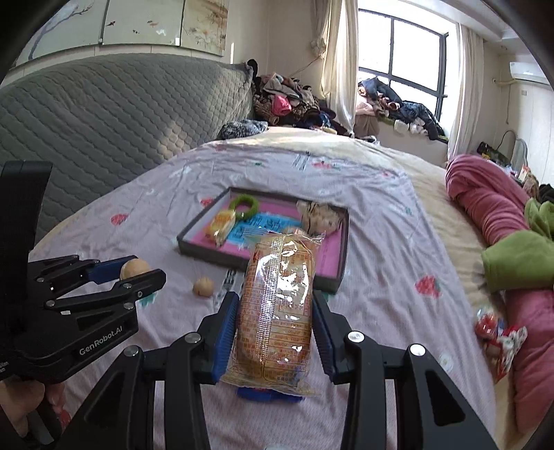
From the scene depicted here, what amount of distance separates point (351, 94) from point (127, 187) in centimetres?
250.6

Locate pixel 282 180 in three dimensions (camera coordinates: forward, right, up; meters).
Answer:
(0.629, 0.021, 0.188)

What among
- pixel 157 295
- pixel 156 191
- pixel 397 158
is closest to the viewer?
pixel 157 295

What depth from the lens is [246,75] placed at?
138.8 cm

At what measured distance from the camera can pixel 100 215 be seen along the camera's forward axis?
0.446 m

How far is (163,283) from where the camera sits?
168 mm

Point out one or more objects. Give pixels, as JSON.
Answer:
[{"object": "small red wrapper", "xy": [498, 332]}]

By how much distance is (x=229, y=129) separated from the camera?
121.3 cm

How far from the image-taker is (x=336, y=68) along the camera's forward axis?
1772mm

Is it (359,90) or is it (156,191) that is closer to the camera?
(156,191)

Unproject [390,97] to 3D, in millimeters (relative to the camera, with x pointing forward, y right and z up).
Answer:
(2090, 1572, 1976)

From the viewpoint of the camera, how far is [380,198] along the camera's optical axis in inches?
22.81

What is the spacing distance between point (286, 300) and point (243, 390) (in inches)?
6.04

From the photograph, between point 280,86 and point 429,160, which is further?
point 429,160

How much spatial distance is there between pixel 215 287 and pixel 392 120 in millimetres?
2877

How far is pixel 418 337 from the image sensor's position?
0.788 ft

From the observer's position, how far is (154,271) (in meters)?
0.161

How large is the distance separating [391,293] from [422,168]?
3.850ft
